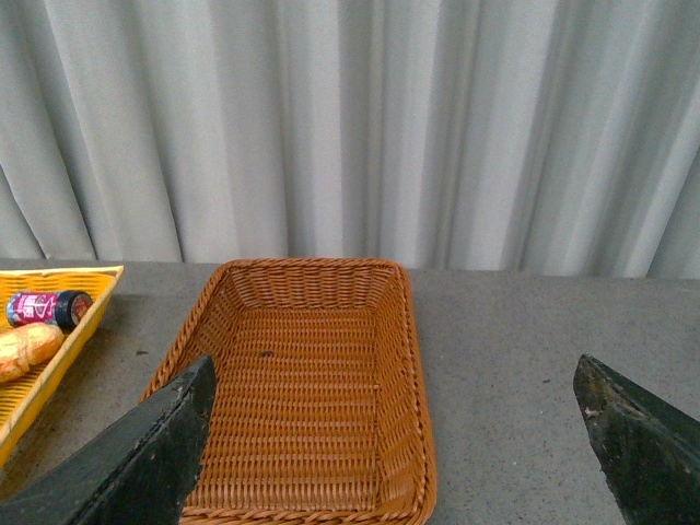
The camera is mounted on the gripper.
The depth of the surface at (492, 27) is 0.54 metres.
The depth of the surface at (464, 171) is 0.64 metres.
The depth of the surface at (77, 72) is 0.54 metres.
The depth of the surface at (521, 316) is 0.59 metres.
The depth of the surface at (341, 181) is 0.60 metres.
The depth of the surface at (258, 27) is 0.52 metres.
